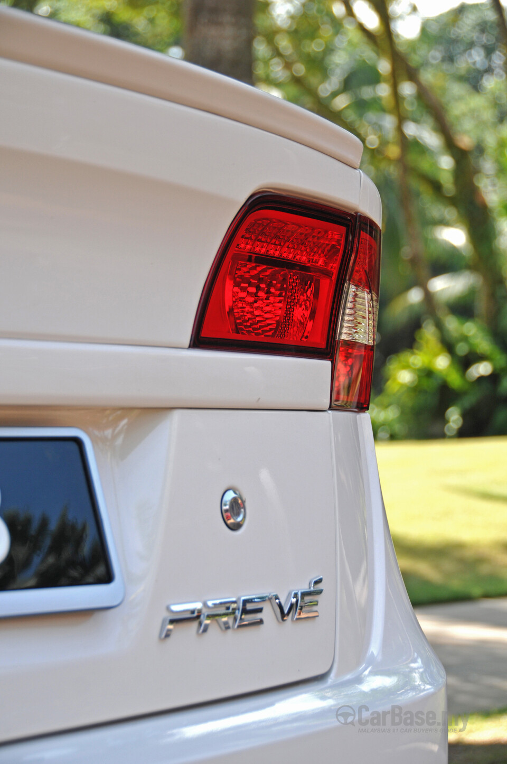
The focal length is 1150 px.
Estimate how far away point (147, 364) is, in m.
1.18
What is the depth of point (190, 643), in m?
1.18
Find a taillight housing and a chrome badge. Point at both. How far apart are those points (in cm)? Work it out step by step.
Taillight housing: pixel (297, 289), depth ≈ 132.1 cm
Chrome badge: pixel (243, 609), depth ≈ 121.6 cm
Difference in the image plane ≈ 35.2 cm
Depth difference = 132.1 − 121.6 = 10.5 cm
Straight-line distance = √(difference in the image plane² + depth difference²) = √(35.2² + 10.5²) = 36.7 cm
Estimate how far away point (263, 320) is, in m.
1.29
